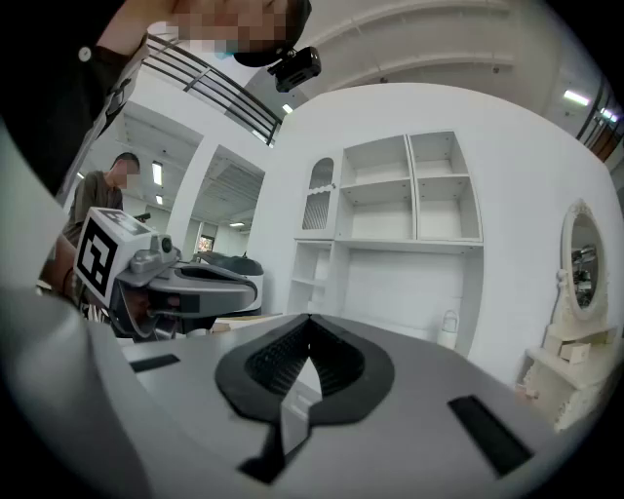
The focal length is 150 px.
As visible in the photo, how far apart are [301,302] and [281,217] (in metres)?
0.890

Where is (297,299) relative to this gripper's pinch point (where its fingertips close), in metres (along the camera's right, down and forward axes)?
(-0.089, 0.304, 0.831)

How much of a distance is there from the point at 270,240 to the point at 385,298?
1206mm

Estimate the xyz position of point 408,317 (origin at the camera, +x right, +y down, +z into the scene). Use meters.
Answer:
(0.543, 0.406, 0.702)

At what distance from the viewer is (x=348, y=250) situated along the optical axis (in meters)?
0.942

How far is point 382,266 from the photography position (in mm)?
849

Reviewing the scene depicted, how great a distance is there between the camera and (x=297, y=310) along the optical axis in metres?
0.933

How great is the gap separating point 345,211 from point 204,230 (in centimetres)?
626.7

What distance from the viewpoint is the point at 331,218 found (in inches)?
31.83

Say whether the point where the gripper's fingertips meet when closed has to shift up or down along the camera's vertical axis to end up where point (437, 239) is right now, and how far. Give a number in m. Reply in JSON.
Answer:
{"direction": "up", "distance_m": 0.080}

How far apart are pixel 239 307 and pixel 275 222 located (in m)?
1.475

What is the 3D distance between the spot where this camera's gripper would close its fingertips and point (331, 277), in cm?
68.7

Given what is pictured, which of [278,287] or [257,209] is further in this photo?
[257,209]

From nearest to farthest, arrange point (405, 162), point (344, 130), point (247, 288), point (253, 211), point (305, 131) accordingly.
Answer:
point (247, 288)
point (405, 162)
point (344, 130)
point (305, 131)
point (253, 211)

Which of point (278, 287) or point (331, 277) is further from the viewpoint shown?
point (278, 287)

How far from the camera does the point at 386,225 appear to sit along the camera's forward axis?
2.785 feet

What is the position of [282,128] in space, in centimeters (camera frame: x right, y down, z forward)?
(-49.6, -194.7, 202.3)

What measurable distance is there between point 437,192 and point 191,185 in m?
2.076

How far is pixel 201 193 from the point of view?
2990 millimetres

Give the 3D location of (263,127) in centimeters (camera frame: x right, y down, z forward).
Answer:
(-82.1, -201.1, 202.3)

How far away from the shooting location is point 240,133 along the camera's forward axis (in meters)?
1.585

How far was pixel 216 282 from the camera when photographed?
0.126 m

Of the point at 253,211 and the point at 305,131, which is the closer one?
the point at 305,131

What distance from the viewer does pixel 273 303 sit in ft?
4.330

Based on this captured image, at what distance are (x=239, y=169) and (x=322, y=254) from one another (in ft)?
6.432

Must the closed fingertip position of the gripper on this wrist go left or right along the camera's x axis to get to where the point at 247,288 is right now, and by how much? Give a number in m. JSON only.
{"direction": "left", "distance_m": 0.058}

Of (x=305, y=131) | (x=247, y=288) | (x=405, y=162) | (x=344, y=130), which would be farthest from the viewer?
(x=305, y=131)
